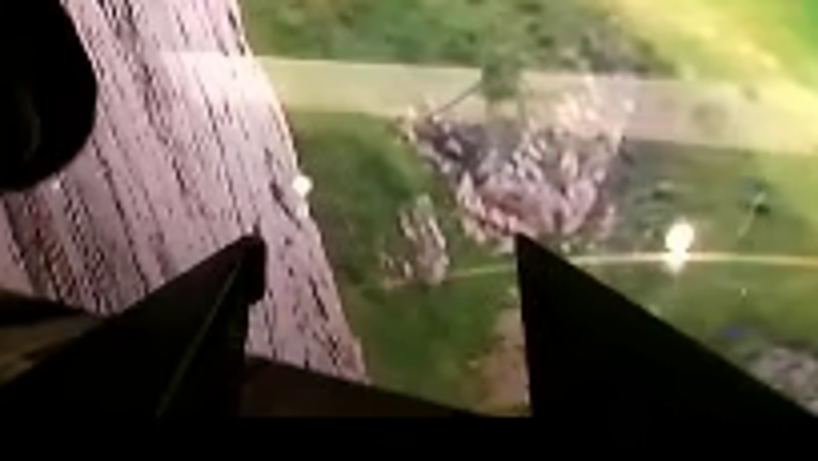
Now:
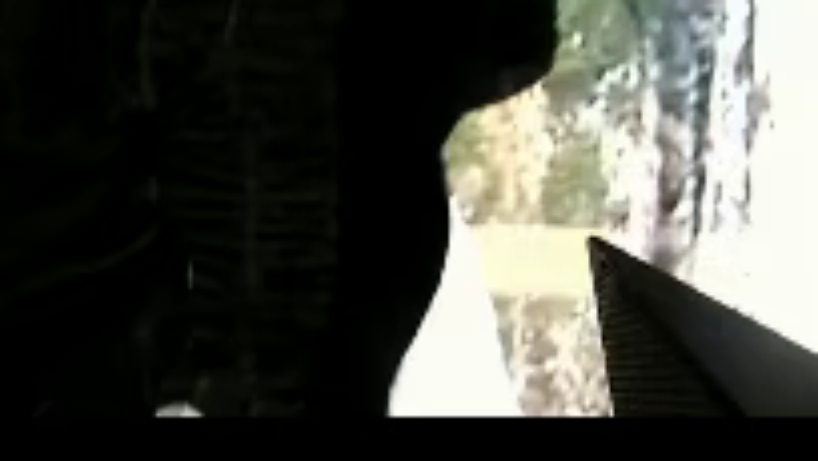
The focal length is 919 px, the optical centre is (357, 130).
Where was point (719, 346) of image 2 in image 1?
on the gripper
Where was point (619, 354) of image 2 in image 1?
on the gripper
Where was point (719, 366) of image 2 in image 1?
on the gripper
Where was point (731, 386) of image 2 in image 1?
on the gripper
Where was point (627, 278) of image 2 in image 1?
on the gripper
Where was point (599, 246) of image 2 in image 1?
on the gripper
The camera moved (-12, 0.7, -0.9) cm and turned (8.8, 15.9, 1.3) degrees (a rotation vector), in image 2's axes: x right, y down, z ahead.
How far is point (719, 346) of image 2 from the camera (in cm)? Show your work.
Same point in image 1: it moves with the camera, so can't triangulate
Depth ≈ 11.9 cm
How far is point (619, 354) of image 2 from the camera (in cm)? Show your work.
Same point in image 1: it moves with the camera, so can't triangulate
Depth ≈ 14.9 cm
